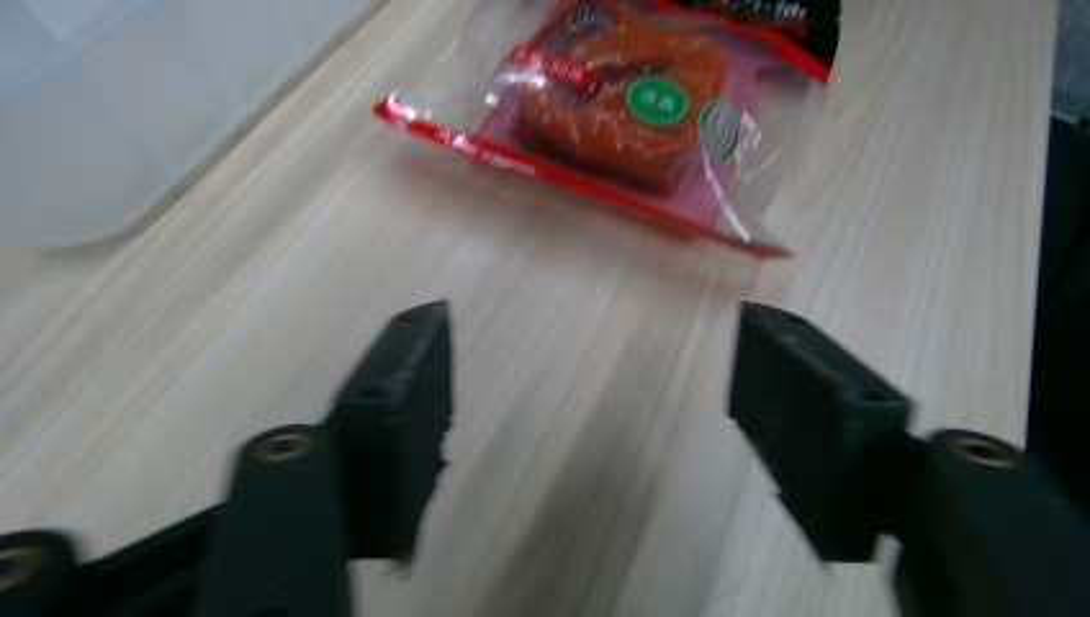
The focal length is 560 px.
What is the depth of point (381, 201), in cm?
15.6
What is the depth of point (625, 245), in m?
0.155
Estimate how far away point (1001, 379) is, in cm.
14.3
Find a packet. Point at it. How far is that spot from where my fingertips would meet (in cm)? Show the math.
Where the fingertips would meet: at (592, 345), depth ≈ 11.4 cm
Packet: at (631, 106), depth ≈ 15.1 cm
Forward = object depth − fingertip depth = 15.1 − 11.4 = 3.7 cm
Right of the fingertips ≈ 1.4 cm
Down from the fingertips ≈ -6.2 cm
Total distance = √(forward² + right² + down²) = √(3.7² + 1.4² + (-6.2)²) = 7.4 cm
